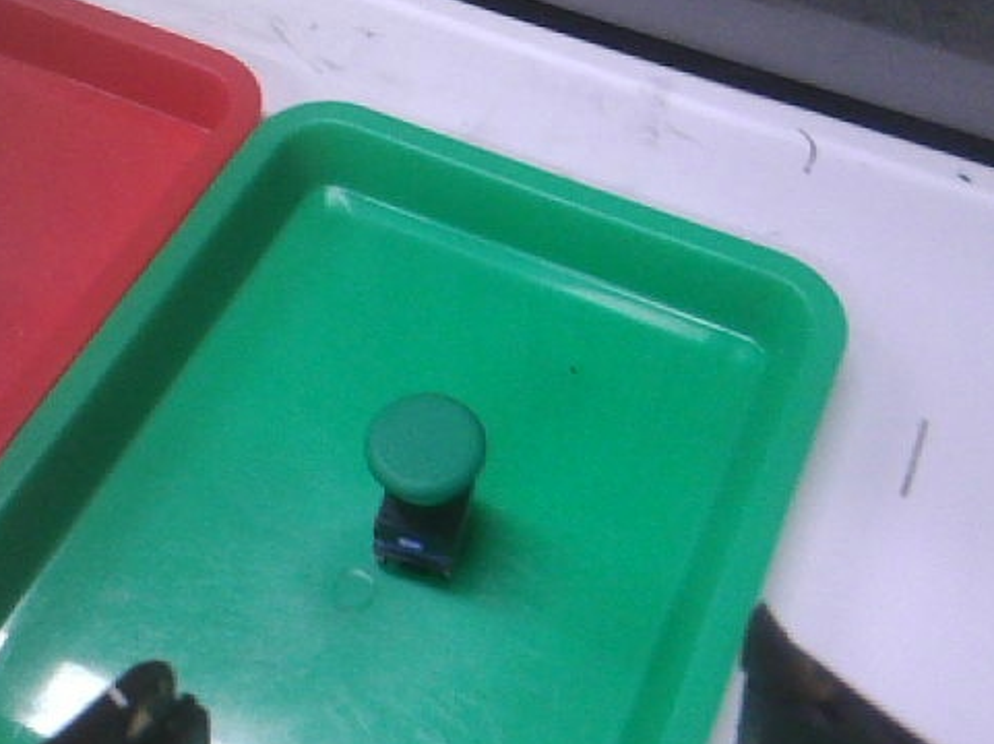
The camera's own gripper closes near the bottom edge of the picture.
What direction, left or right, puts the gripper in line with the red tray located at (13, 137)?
My answer: left.

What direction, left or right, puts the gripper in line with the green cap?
My answer: left.

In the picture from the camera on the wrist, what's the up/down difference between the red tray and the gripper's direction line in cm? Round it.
That's 4 centimetres up, gripper frame.

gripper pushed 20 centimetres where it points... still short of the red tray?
yes

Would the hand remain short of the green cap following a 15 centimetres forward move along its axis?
yes

